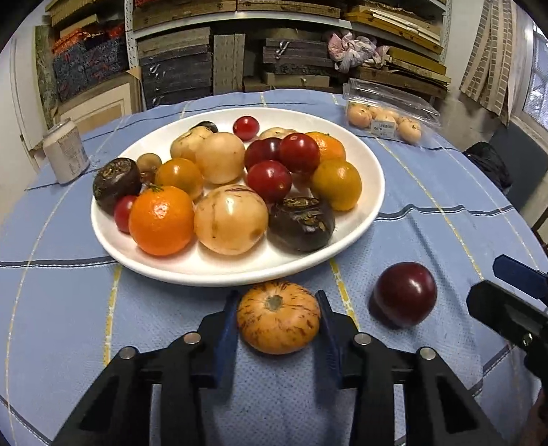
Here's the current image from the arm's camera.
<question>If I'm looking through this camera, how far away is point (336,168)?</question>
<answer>around 14.9 centimetres</answer>
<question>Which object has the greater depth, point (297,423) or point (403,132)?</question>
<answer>point (403,132)</answer>
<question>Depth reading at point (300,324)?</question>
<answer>around 9.0 centimetres</answer>
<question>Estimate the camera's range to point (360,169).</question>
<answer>around 19.1 centimetres</answer>
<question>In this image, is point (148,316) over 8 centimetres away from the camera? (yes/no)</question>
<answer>yes</answer>
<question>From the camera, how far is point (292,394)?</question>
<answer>around 9.1 centimetres</answer>
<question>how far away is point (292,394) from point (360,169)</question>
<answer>around 18.4 centimetres</answer>
